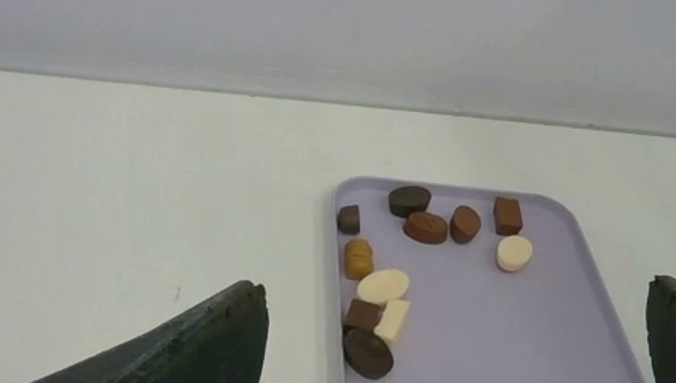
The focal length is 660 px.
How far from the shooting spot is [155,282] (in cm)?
46.2

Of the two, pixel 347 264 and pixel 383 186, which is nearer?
pixel 347 264

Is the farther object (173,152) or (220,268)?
(173,152)

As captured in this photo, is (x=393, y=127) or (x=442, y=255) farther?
(x=393, y=127)

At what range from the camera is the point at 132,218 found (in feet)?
1.649

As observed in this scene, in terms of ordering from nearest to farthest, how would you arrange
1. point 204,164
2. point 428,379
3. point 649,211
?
point 428,379, point 204,164, point 649,211

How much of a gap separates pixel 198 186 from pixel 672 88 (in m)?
0.547

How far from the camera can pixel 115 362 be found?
10.3 cm

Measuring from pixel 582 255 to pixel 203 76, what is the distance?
1.292 ft

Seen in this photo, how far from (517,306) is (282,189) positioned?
0.695 ft

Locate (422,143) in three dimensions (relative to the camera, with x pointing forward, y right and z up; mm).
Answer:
(633, 83, 47)

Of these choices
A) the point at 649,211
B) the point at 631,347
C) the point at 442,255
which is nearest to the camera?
the point at 631,347

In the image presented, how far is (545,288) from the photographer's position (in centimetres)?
50.4

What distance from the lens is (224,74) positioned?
66.2 centimetres

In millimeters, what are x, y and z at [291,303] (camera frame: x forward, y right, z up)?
(463, -31, -78)

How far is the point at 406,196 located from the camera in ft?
1.788

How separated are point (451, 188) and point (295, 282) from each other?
0.173 metres

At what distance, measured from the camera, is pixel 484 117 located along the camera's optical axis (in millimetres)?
719

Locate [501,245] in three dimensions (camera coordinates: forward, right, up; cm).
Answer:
(51.7, 13.2, -4.4)

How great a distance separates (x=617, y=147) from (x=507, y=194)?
200 millimetres

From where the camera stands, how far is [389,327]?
43.5 cm

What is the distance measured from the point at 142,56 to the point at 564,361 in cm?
46.0

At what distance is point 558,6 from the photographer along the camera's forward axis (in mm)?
643
